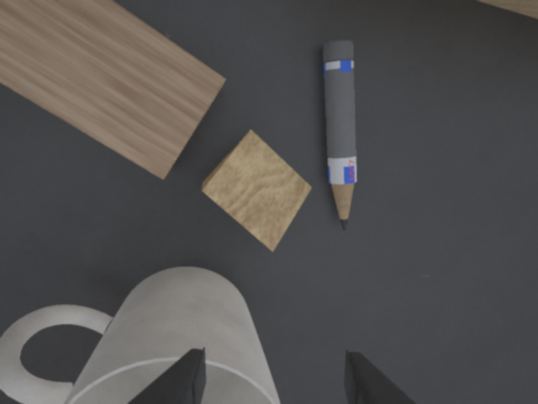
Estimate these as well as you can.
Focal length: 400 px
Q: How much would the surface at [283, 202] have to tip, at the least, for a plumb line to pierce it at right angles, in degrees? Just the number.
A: 33
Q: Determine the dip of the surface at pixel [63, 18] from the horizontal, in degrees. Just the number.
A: 0
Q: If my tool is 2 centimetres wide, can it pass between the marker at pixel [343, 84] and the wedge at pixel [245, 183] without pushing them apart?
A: No
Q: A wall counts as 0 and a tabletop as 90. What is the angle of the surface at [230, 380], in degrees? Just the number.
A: 4
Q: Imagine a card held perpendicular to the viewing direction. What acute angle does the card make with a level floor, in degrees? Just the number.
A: 15
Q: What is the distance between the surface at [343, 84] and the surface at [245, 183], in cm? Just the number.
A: 8
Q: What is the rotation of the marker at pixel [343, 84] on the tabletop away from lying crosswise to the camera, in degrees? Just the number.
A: 86
